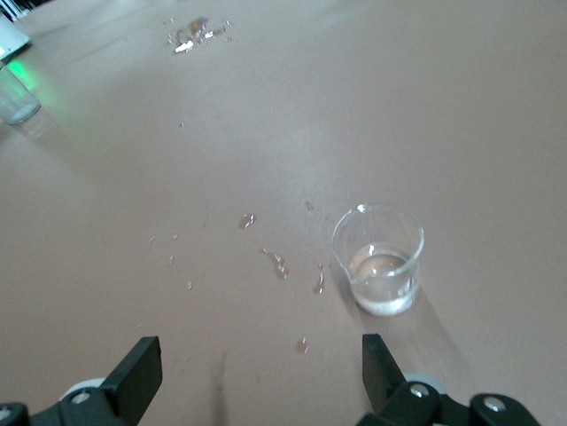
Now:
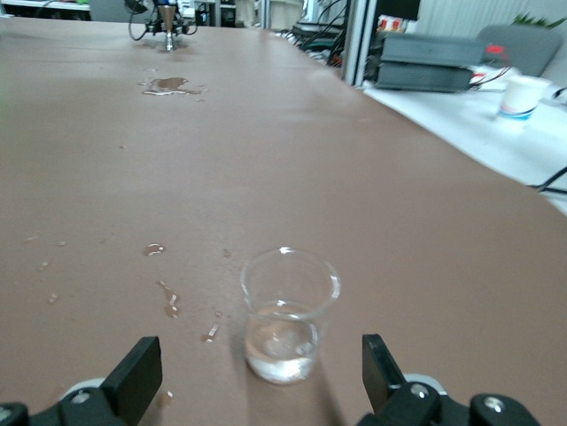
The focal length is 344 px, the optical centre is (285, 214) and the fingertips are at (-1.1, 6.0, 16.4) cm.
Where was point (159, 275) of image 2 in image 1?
[260, 243]
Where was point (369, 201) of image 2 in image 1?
[435, 100]
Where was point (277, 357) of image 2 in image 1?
[382, 299]
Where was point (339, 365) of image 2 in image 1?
[440, 288]
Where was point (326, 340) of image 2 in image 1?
[423, 268]
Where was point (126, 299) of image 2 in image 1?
[242, 272]
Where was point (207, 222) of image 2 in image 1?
[282, 178]
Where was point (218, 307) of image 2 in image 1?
[318, 260]
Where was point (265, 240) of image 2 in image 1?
[341, 181]
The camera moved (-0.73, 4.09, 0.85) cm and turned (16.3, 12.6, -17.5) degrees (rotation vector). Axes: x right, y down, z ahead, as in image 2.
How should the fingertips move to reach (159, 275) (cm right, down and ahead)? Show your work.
Same point in image 1: (260, 243)
Lens distortion: small
With the camera's turn undone = (260, 243) rotated by (-16.3, -12.6, 17.5) degrees = (153, 327)
Disparity in y = 327 − 275 = 52 px
Pixels from centre = 327 − 214 = 113 px
Depth = (focal length × move down − pixels from centre × move ahead) ÷ disparity = (344 × 4.09 − 113 × 0.85) ÷ 52 = (1406.96 − 96.05) ÷ 52 = 1310.91 ÷ 52 = 25.2 cm
Right of the camera = (x − centre x) × depth ÷ focal length = (159 − 285) × 25.2 ÷ 344 = -9.2 cm
Down from the camera = (y − centre y) × depth ÷ focal length = (275 − 214) × 25.2 ÷ 344 = 4.5 cm
Offset = (right, down, depth) − fingertips = (-9.2, 4.5, 25.2) − (-1.1, 6.0, 16.4) = (-8.1, -1.5, 8.8) cm
Between the fingers? no
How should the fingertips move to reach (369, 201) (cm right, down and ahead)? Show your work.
Same point in image 1: (435, 100)
Lens distortion: small
With the camera's turn undone = (435, 100) rotated by (-16.3, -12.6, 17.5) degrees = (359, 239)
Disparity in y = 239 − 201 = 38 px
Pixels from centre = 239 − 214 = 25 px
Depth = (focal length × move down − pixels from centre × move ahead) ÷ disparity = (344 × 4.09 − 25 × 0.85) ÷ 38 = (1406.96 − 21.25) ÷ 38 = 1385.71 ÷ 38 = 36.5 cm
Right of the camera = (x − centre x) × depth ÷ focal length = (369 − 285) × 36.5 ÷ 344 = 8.9 cm
Down from the camera = (y − centre y) × depth ÷ focal length = (201 − 214) × 36.5 ÷ 344 = -1.4 cm
Offset = (right, down, depth) − fingertips = (8.9, -1.4, 36.5) − (-1.1, 6.0, 16.4) = (10.0, -7.4, 20.1) cm
Between the fingers? no
